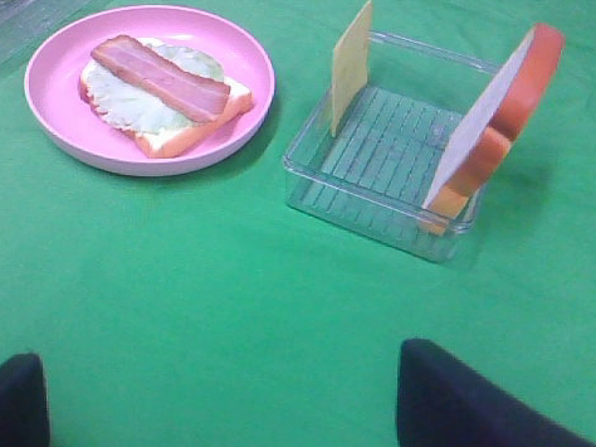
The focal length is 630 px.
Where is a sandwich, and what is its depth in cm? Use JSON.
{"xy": [167, 95], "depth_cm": 50.0}
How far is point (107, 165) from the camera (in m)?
0.469
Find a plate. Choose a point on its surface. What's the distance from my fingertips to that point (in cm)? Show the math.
Where the fingertips would meet: pixel (214, 389), depth: about 12.0 cm
Plate: pixel (69, 122), depth: about 51.2 cm
Forward = object depth - fingertip depth = 51.2 - 12.0 = 39.2 cm
Right of the fingertips: about -11.8 cm
Down from the fingertips: about -11.5 cm
Distance = sqrt(forward^2 + right^2 + down^2) = sqrt(39.2^2 + (-11.8)^2 + (-11.5)^2) = 42.5 cm
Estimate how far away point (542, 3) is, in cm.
67.5
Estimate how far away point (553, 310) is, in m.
0.418
